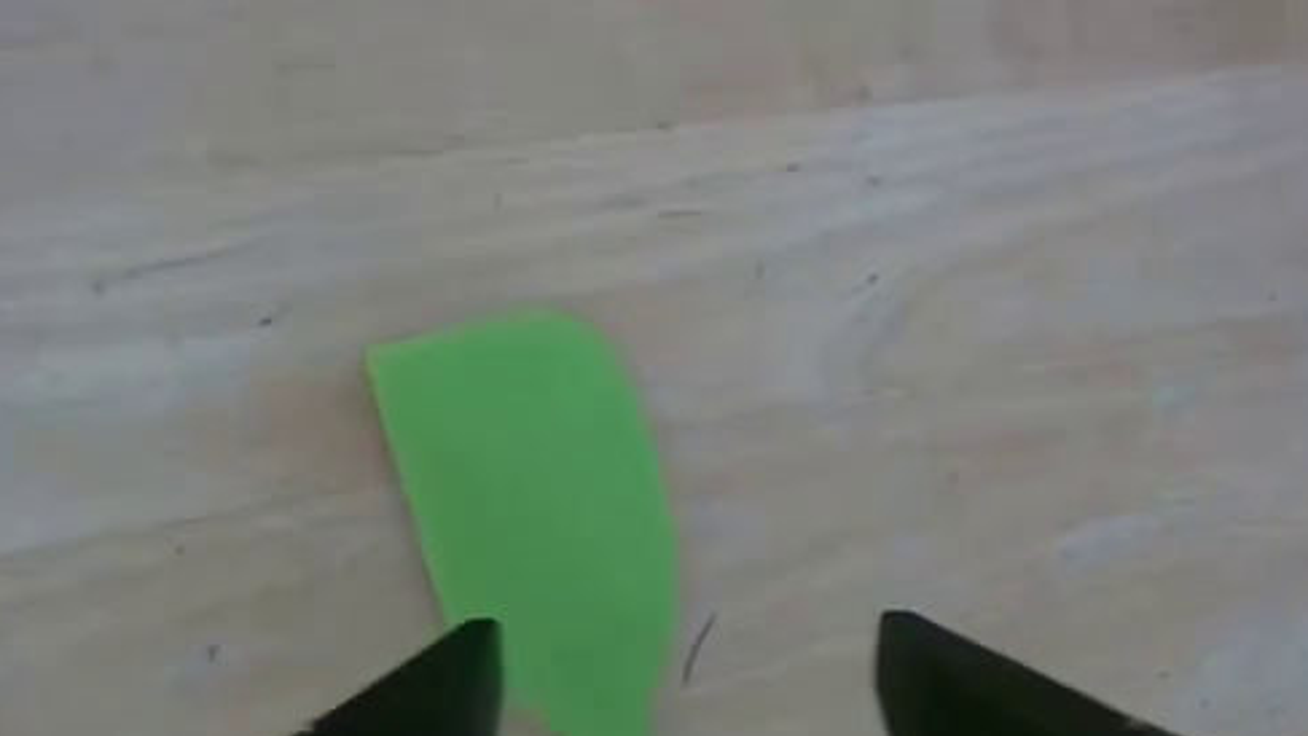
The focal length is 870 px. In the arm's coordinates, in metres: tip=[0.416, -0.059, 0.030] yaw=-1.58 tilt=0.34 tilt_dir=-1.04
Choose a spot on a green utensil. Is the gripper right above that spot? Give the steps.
Green utensil: at (514, 417)
Going straight down, the gripper lands at: (617, 589)
Error right in the image ≈ -0.015 m
Error up in the image ≈ 0.027 m
Image right, in the arm's axes = (cos(yaw), sin(yaw)) = (cos(-1.58), sin(-1.58)) = (-0.009, -1.000)
Image up, in the arm's axes = (-sin(yaw), cos(yaw)) = (1.000, -0.009)
Move = error right × image right + error up × image up = -0.015 × (-0.009, -1.000) + 0.027 × (1.000, -0.009) = (0.027, 0.015) m
Target = tip + move = (0.416, -0.059) + (0.027, 0.015) = (0.443, -0.044) m
Length of the move = √(0.027² + 0.015²) = 0.031 m
Lined up (within 0.02 m)? 0.031 ≥ 0.02, so no
